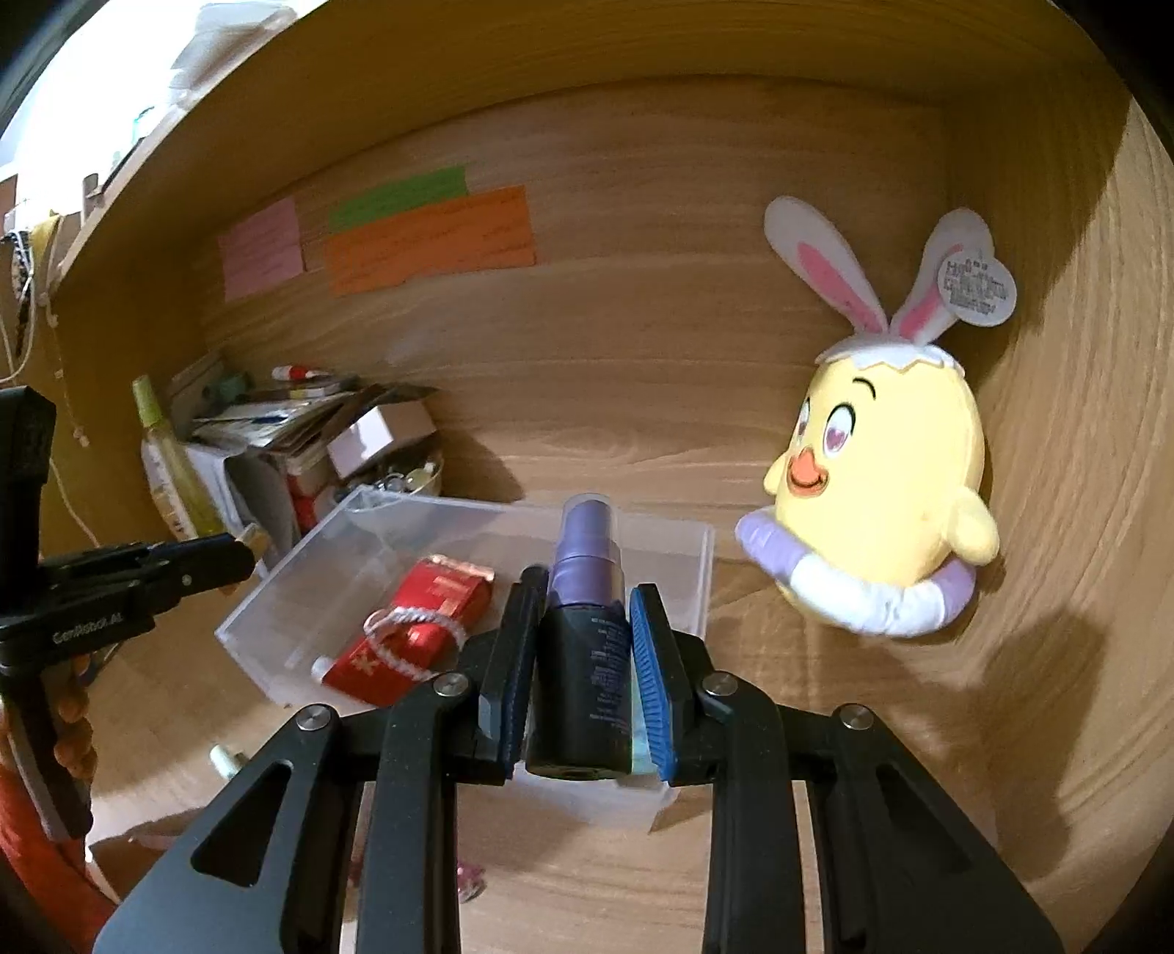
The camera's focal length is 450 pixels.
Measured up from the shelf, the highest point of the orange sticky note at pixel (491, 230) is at 0.27 m.
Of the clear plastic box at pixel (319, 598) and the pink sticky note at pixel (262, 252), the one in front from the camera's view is the clear plastic box.
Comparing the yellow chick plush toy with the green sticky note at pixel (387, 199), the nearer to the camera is the yellow chick plush toy.
